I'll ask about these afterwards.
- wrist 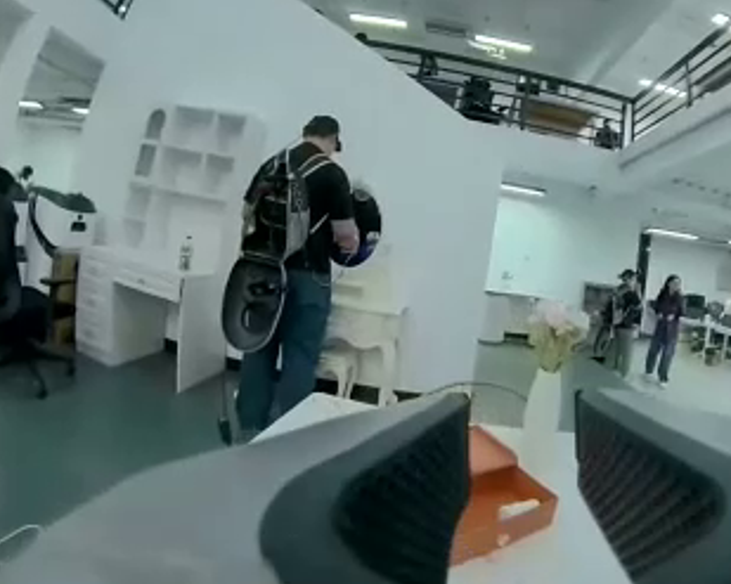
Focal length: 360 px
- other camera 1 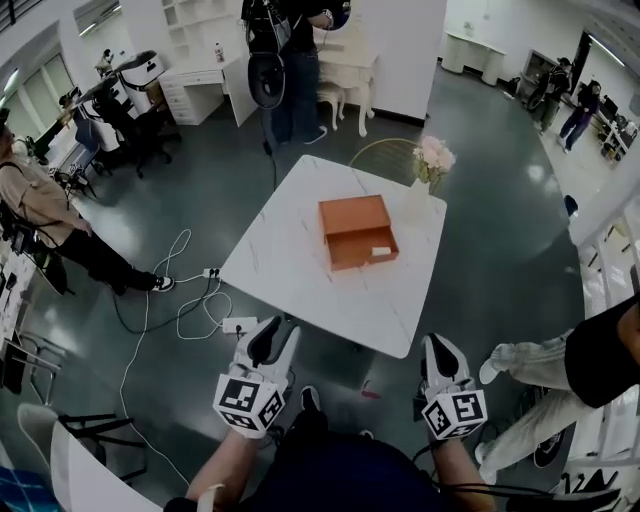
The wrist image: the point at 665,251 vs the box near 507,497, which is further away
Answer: The point at 665,251.
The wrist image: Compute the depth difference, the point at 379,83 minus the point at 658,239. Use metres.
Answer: -1.69 m.
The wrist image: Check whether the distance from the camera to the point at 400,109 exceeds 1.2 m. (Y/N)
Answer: Y.
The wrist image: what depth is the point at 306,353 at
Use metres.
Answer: 2.02 m.
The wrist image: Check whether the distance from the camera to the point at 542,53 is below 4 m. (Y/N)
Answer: N.
